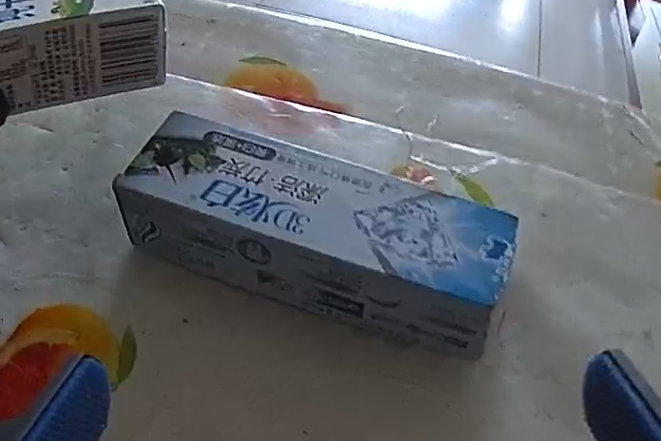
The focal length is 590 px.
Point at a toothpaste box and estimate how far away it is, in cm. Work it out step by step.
Pixel: (311, 231)
Edge pixels: (124, 172), (501, 291)
Size in pixels = √((501 - 124)² + (291 - 172)²) = 395 px
Physical size ≈ 14.2 cm
Distance from the camera = focal length × physical size / size in pixels = 590 × 14.2 / 395 = 21.2 cm
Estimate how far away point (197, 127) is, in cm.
22.7
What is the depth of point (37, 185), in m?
0.244
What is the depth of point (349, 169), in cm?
22.1
